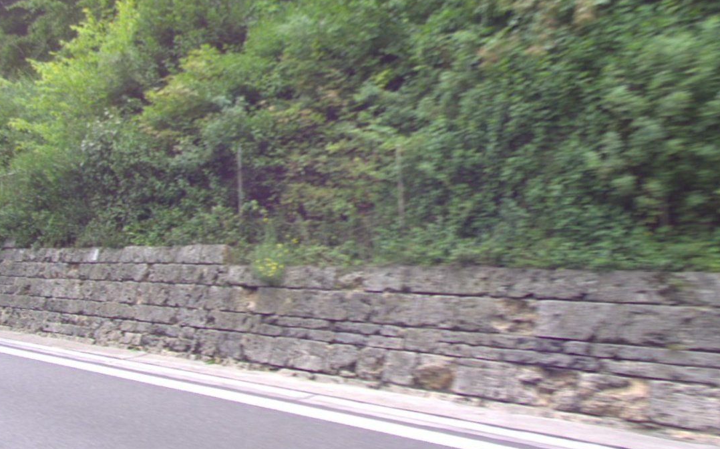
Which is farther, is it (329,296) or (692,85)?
(329,296)

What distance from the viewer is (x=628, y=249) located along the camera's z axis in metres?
6.41

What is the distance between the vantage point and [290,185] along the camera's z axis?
10.2 m

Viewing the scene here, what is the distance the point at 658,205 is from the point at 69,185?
11.0m

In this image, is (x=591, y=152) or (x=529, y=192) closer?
(x=591, y=152)

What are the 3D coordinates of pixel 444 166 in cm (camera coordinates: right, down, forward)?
(99, -66, 787)

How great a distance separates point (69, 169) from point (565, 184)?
10.1 metres

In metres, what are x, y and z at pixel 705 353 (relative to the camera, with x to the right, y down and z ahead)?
(2.84, 1.04, 5.58)

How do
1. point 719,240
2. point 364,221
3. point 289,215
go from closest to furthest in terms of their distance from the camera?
point 719,240, point 364,221, point 289,215

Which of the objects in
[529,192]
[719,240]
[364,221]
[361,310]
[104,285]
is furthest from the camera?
[104,285]

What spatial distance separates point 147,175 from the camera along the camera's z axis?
1178cm

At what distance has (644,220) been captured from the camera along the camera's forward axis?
641 centimetres

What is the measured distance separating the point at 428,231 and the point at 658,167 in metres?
2.57

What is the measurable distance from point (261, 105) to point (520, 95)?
4.63m

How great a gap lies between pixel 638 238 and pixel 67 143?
11.6 m

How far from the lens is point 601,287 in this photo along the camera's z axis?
20.7 ft

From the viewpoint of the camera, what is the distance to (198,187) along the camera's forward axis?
11.0m

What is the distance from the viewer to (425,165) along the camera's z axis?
26.9 ft

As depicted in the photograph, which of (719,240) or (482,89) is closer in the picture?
(719,240)

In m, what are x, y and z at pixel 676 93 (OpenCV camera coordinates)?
(2.83, -1.15, 6.13)

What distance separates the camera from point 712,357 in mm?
5585

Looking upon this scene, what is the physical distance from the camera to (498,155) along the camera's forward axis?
755 cm

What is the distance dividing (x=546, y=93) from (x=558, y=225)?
4.51ft
